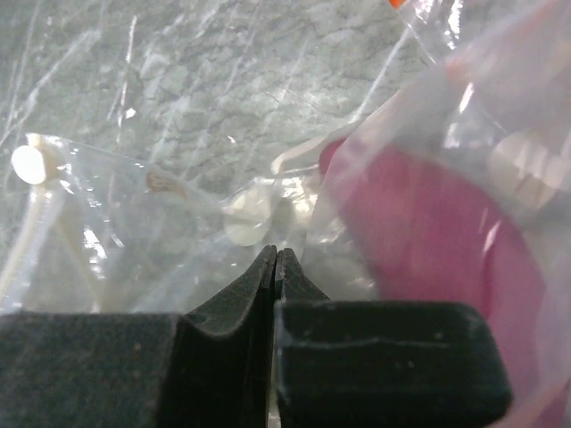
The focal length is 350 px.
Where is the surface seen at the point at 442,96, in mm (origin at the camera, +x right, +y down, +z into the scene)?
(60, -46, 139)

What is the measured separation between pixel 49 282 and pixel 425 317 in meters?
0.30

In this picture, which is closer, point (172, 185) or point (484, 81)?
point (484, 81)

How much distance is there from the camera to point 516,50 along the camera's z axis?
128 mm

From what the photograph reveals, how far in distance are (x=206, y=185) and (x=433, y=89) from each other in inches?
4.83

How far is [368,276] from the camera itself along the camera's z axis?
0.500ft

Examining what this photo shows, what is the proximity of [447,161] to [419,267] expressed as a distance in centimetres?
4.3

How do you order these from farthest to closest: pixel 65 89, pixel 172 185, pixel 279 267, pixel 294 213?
pixel 65 89, pixel 172 185, pixel 294 213, pixel 279 267

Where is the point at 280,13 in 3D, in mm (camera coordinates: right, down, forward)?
(-6, -100, 176)

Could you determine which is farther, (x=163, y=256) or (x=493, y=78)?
(x=163, y=256)

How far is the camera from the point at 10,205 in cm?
29.3

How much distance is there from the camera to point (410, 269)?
0.14m

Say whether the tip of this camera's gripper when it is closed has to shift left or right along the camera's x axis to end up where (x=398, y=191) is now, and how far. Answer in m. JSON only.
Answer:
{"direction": "right", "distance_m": 0.046}

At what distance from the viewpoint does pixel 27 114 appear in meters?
0.28

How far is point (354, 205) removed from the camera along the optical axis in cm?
15.1

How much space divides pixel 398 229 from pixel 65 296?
24.1cm

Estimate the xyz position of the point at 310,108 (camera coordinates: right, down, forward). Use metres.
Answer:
(0.008, -0.049, 0.167)

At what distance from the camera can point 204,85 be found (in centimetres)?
19.8

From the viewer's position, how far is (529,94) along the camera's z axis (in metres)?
0.12

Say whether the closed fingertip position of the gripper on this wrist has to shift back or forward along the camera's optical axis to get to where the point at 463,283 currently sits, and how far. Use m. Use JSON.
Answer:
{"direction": "back", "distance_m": 0.019}

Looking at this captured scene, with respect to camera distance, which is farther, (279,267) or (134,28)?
(134,28)

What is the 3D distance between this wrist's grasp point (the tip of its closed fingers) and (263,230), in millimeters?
31

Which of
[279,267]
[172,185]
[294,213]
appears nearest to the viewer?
[279,267]

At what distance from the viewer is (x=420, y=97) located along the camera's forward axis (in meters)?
0.14

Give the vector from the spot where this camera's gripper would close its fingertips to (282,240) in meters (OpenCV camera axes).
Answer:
(-0.002, -0.003, 0.020)

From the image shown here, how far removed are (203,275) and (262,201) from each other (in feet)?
0.18
